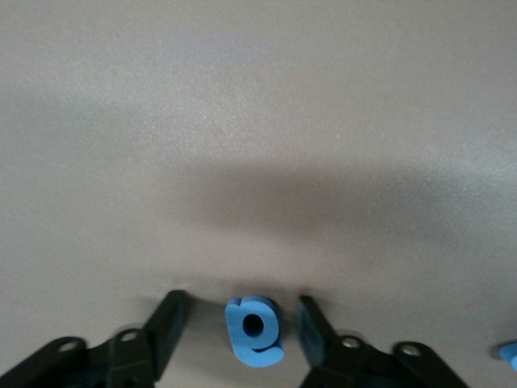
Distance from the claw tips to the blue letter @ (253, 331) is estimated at 0.6 in.
